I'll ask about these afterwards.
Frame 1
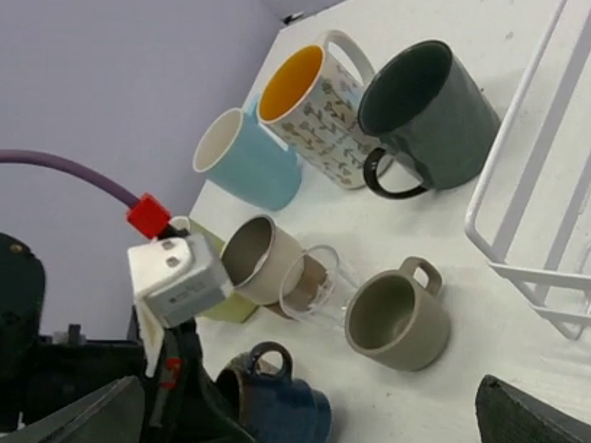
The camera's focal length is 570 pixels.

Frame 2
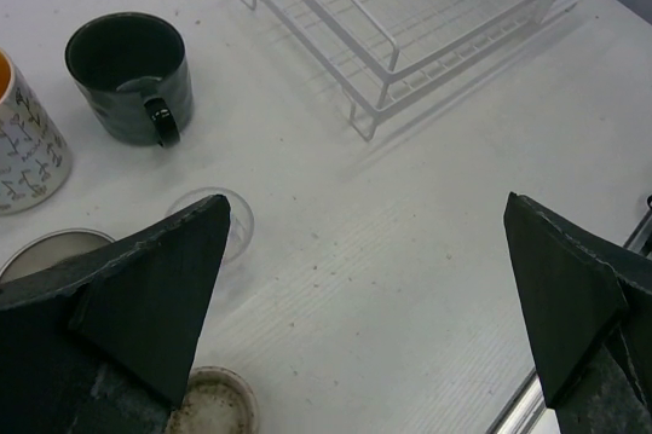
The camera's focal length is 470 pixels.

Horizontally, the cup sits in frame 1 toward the right.
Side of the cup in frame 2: left.
